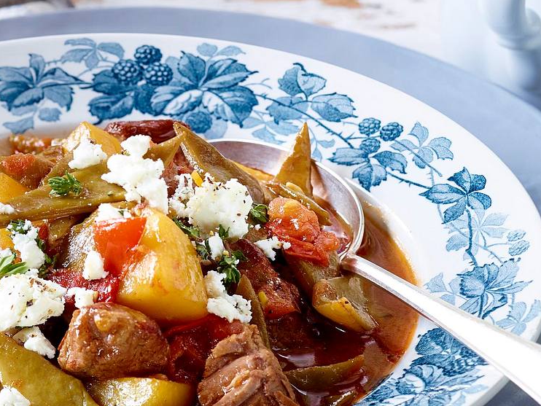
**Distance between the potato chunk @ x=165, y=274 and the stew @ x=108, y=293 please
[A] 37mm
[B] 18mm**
B

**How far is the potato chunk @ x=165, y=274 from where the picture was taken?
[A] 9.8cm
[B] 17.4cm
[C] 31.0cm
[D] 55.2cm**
D

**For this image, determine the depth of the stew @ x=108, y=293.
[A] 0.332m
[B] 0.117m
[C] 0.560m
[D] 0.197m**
C

